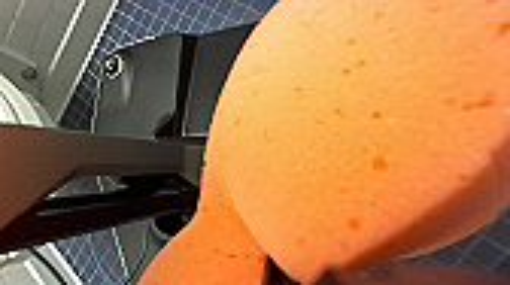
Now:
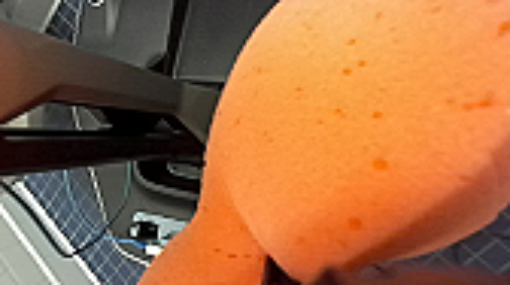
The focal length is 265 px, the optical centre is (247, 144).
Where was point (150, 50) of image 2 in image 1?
[160, 112]
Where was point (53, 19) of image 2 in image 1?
[77, 87]
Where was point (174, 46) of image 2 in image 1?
[181, 107]
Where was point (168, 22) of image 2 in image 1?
[175, 86]
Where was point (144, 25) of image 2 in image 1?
[154, 91]
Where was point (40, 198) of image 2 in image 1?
[67, 256]
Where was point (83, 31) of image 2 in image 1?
[103, 97]
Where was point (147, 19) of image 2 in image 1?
[157, 85]
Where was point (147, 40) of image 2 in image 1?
[157, 103]
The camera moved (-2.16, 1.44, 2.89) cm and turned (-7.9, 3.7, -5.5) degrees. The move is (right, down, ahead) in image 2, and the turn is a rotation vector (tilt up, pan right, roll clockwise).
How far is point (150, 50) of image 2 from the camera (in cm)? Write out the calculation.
In image 1: (160, 112)
Lens distortion: small
With the camera's turn undone = (160, 112) rotated by (7.9, -3.7, 5.5) degrees = (143, 63)
Disparity in y = 63 − 50 = 13 px
Pixels from centre = 63 − 144 = -81 px
Depth = (focal length × move down − pixels from centre × move ahead) / disparity = (265 × 1.44 − (-81) × 2.89) / 13 = (381.6 − (-234.09)) / 13 = 615.69 / 13 = 47.4 cm
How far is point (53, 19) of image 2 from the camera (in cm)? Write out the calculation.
In image 1: (77, 87)
Lens distortion: small
With the camera's turn undone = (77, 87) rotated by (7.9, -3.7, 5.5) degrees = (52, 25)
Disparity in y = 25 − 19 = 6 px, too small to triangulate
Depth ≈ 94.6 cm
